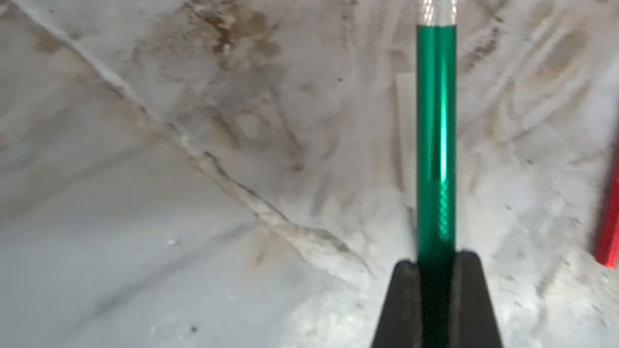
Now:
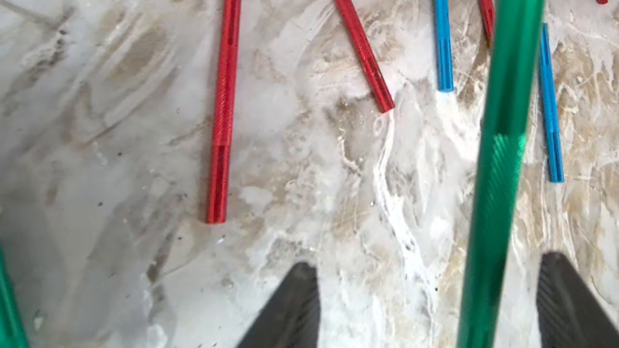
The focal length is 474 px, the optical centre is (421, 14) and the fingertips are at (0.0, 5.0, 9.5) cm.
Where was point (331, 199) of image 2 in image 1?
out of view
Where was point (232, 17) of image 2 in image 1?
out of view
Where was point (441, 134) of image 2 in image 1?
out of view
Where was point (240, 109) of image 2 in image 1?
out of view
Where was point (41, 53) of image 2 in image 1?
[478, 39]
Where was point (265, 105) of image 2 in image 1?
out of view
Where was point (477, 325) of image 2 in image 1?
out of view
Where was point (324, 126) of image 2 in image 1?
out of view
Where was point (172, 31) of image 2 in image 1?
[592, 37]
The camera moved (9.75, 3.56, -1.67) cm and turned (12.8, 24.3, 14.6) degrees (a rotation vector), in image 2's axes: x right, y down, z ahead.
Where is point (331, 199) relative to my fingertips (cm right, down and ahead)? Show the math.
Same point in image 1: out of view, so can't triangulate
Depth by eye ≈ 21.2 cm
Right of the camera ≈ -4.0 cm
Down from the camera ≈ 7.7 cm
From the fingertips = (right, down, depth) − fingertips = (-4.0, 7.7, 21.2) − (0.0, 5.0, 9.5) = (-4.0, 2.7, 11.7) cm
Between the fingers? no
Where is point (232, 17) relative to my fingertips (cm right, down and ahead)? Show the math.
Same point in image 1: out of view, so can't triangulate
Depth by eye ≈ 20.8 cm
Right of the camera = (x − centre x) × depth / focal length = (232 − 421) × 20.8 / 474 = -8.3 cm
Down from the camera = (y − centre y) × depth / focal length = (17 − 14) × 20.8 / 474 = 0.1 cm
From the fingertips = (right, down, depth) − fingertips = (-8.3, 0.1, 20.8) − (0.0, 5.0, 9.5) = (-8.3, -4.9, 11.3) cm
Between the fingers? no
